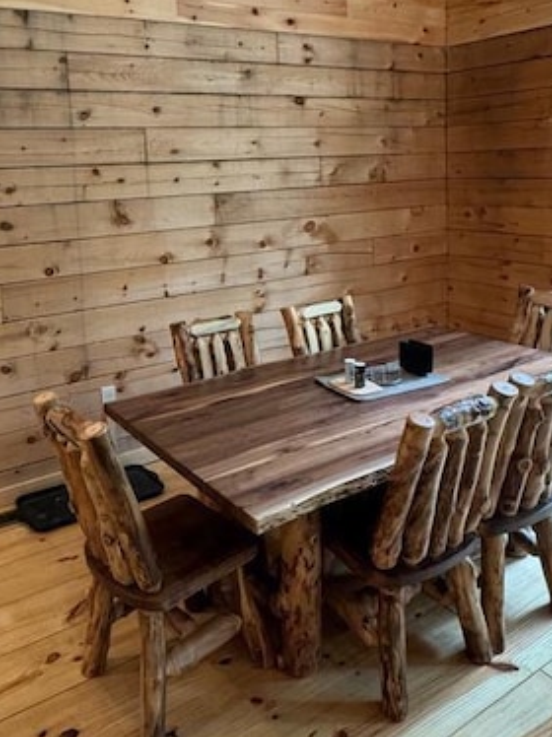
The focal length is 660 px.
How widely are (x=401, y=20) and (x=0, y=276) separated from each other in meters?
3.00

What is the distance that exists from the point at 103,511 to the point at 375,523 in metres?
0.85

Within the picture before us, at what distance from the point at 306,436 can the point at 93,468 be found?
0.70m

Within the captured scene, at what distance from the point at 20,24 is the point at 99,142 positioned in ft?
2.12

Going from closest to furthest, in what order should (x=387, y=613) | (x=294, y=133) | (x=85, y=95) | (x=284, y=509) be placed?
1. (x=284, y=509)
2. (x=387, y=613)
3. (x=85, y=95)
4. (x=294, y=133)

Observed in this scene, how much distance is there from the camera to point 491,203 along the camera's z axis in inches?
171

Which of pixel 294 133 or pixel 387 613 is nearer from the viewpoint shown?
pixel 387 613

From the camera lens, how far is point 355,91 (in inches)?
157

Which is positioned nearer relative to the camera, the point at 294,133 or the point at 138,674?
the point at 138,674

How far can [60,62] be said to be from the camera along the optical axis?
2.93 metres

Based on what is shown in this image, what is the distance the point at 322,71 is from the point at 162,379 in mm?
2084

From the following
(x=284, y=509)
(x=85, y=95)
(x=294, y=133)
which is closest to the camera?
(x=284, y=509)

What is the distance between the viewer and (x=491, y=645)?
2.34 metres

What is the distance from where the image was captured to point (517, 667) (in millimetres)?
2300

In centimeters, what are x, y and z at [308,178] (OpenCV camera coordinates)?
(19, -120, 394)

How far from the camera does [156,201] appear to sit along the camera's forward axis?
3.41 m

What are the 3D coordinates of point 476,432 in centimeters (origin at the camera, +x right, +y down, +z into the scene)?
(52, 14, 183)

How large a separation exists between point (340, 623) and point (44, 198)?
7.33ft

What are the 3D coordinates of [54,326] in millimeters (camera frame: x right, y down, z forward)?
(-1110, -241, 3253)

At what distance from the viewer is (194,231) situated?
3586 millimetres

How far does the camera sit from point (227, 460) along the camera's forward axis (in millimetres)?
1977

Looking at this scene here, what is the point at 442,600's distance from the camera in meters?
2.41

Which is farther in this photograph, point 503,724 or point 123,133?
point 123,133
